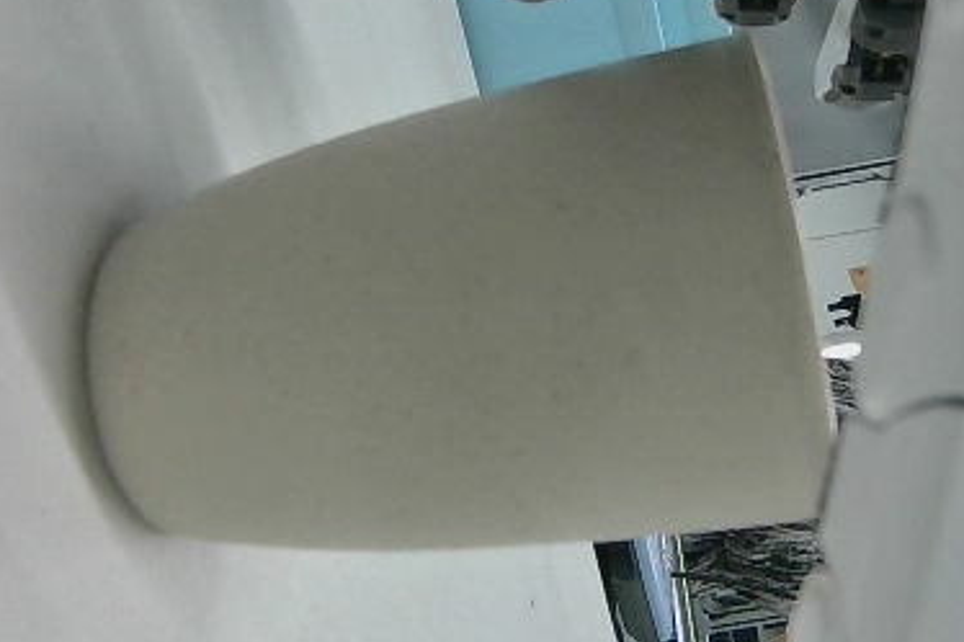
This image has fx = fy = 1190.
**Is the breadth of the cup smaller than 9.2cm?**
Yes

**Depth reading at the cup, in centimetres?**
About 15.9cm

